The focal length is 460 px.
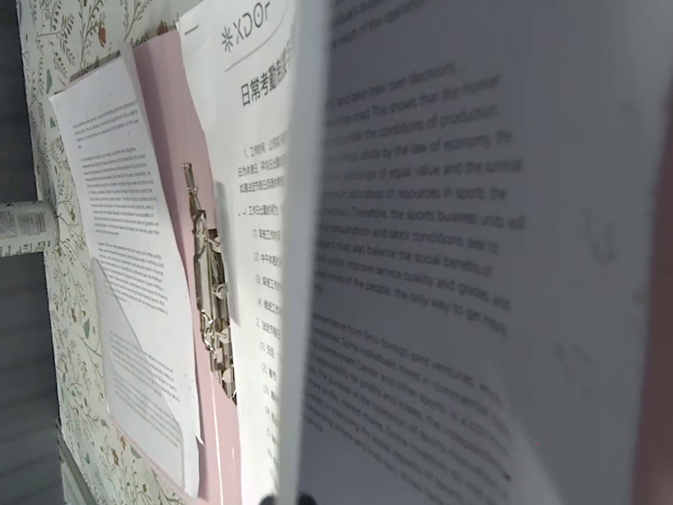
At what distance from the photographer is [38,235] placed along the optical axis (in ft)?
1.644

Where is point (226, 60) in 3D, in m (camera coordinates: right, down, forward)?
(-0.053, -0.085, 0.215)

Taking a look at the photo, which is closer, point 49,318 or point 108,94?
point 108,94

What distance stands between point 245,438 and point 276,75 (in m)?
0.181

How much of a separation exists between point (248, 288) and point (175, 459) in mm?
194

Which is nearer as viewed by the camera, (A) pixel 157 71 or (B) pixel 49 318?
(A) pixel 157 71

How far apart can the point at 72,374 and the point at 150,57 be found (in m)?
0.454

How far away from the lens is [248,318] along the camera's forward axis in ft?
0.752

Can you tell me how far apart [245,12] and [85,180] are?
0.285 meters

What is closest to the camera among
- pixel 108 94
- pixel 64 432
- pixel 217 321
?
pixel 217 321

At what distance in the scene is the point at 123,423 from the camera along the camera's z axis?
42.3 centimetres

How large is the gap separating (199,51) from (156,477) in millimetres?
339

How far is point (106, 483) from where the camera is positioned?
524 mm

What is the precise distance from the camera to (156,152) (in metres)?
0.292

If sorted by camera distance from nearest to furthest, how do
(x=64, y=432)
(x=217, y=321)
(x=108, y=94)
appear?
1. (x=217, y=321)
2. (x=108, y=94)
3. (x=64, y=432)

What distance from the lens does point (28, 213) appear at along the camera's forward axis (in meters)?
0.494

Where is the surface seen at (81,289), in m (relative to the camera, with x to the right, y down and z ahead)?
(-0.286, 0.039, 0.490)

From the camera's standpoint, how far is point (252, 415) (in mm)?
244

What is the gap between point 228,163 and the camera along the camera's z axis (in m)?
0.225

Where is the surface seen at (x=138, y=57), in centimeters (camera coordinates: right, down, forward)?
(-12.9, -11.9, 29.0)

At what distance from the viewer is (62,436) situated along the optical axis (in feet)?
2.211

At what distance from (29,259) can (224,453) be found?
512 millimetres
